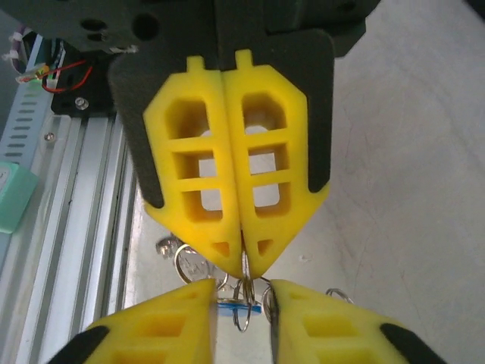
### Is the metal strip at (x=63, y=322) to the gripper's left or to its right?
Left

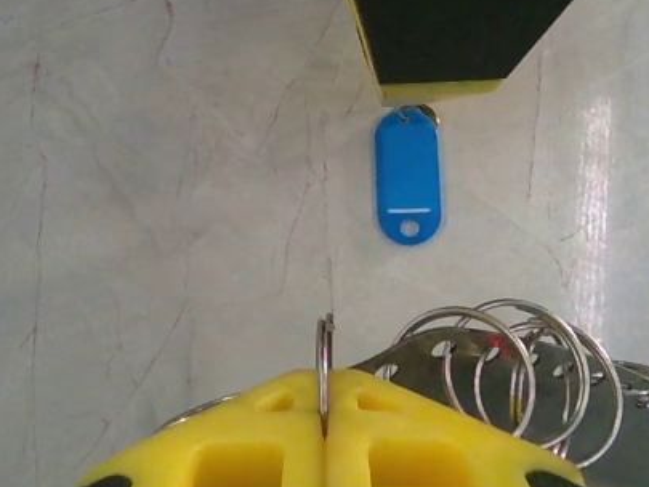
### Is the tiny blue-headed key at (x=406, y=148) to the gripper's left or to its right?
Right

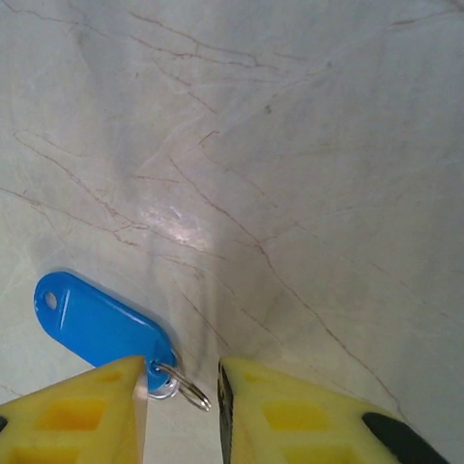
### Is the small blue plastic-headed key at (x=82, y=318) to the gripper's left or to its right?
Left

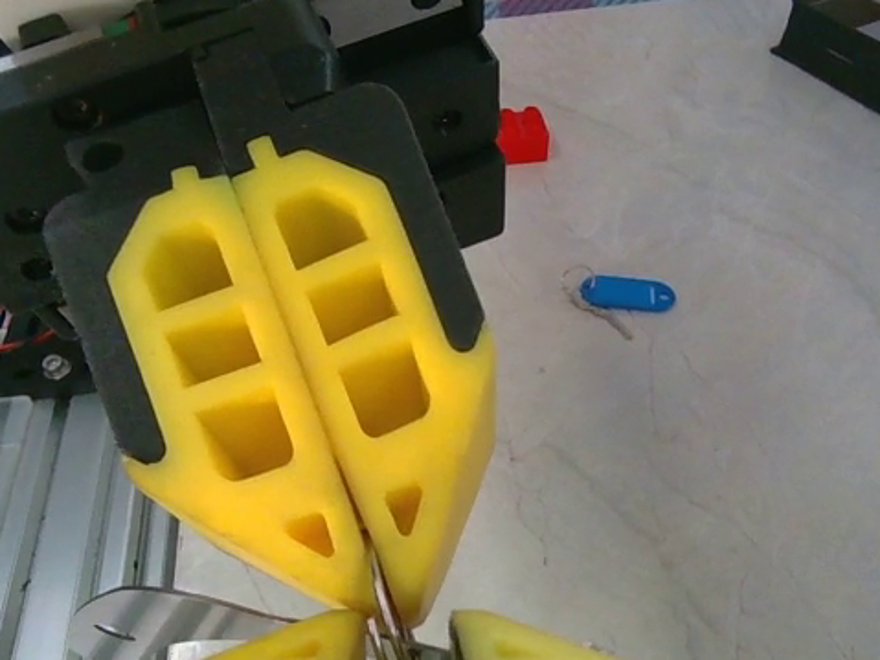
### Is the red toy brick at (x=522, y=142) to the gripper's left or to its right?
Right

